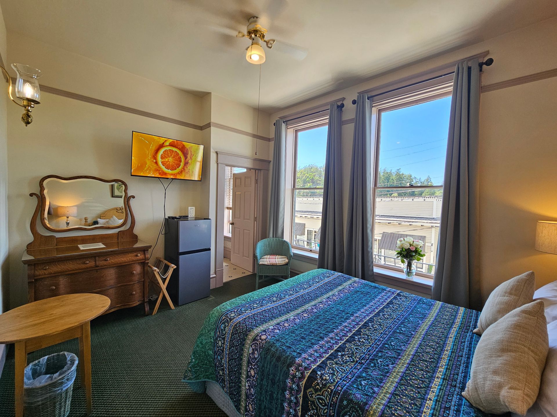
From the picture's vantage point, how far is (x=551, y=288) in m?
1.66

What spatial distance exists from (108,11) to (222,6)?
1021 millimetres

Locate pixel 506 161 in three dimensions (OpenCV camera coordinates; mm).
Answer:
(2195, -455, 2215)

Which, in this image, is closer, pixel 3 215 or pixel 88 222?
pixel 3 215

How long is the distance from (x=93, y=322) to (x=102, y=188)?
158cm

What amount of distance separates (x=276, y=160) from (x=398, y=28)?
2.43 metres

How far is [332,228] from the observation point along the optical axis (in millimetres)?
3316

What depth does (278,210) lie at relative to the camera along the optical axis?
4.10 metres

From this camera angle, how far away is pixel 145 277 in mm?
2789

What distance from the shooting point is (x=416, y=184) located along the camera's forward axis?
2.85 metres

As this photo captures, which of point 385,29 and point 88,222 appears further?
point 88,222

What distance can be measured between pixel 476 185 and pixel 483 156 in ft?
1.05

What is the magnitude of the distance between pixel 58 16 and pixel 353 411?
367 cm

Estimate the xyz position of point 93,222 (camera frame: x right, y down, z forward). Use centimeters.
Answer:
(-228, 17, 283)

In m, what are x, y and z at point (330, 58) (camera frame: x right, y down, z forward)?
(0.60, -1.73, 2.65)

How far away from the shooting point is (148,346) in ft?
7.39

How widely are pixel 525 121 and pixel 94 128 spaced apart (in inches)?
181

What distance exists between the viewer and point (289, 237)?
4.28 metres

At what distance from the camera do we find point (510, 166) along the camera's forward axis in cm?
220

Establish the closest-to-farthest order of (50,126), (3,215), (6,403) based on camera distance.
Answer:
(6,403) < (3,215) < (50,126)

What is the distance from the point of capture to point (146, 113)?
3211 millimetres

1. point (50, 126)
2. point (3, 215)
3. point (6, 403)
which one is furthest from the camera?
point (50, 126)

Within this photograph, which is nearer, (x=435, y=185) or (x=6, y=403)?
(x=6, y=403)
